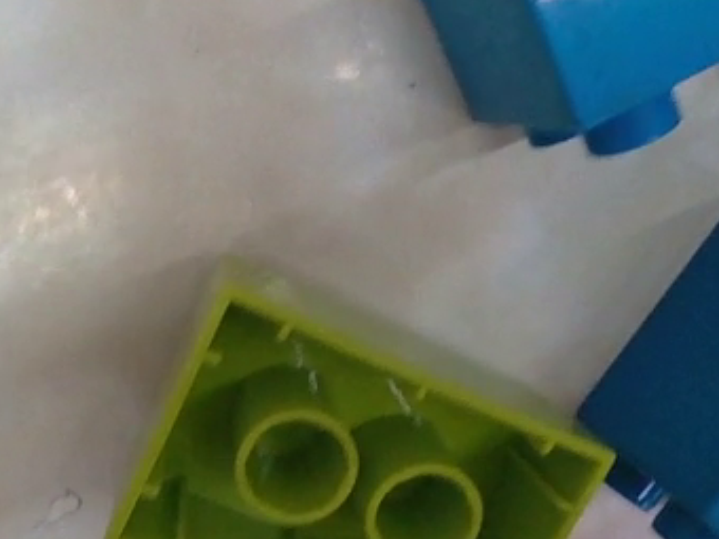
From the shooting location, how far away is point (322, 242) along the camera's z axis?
107 millimetres

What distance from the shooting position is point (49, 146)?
9.9cm

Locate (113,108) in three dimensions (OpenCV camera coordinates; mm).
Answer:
(-30, -19, 99)

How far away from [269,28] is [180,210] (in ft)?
0.08

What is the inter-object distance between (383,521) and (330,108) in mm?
51

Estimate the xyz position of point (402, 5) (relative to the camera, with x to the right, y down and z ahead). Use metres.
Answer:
(0.005, -0.032, 0.103)

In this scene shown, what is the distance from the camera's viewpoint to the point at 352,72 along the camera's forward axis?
0.10 meters

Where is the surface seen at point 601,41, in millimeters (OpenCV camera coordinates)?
(21, -20, 76)

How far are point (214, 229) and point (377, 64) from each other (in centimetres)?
2.8

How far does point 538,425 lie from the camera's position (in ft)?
0.30

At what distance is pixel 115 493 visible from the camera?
0.355 ft

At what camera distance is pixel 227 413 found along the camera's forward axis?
10.1cm

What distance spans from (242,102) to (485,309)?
42 millimetres

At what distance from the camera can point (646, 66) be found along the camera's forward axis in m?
0.08

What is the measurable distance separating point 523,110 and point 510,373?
0.04m

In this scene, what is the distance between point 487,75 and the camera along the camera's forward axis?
3.69 inches

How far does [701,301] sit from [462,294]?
1.20 inches

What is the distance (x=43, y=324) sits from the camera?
102 millimetres
